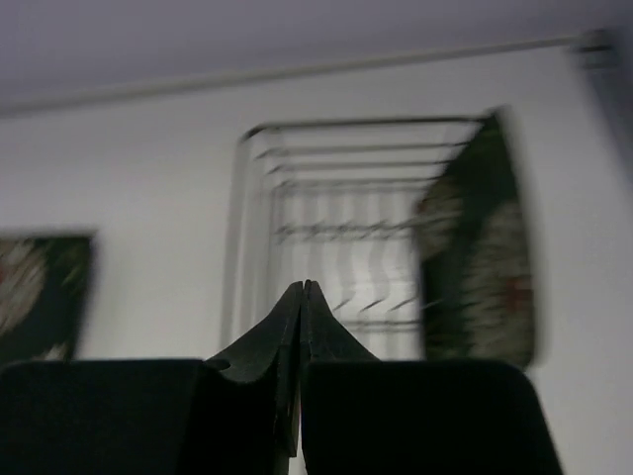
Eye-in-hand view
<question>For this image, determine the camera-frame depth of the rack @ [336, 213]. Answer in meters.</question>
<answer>0.479</answer>
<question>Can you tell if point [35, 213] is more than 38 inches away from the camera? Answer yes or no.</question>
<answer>No</answer>
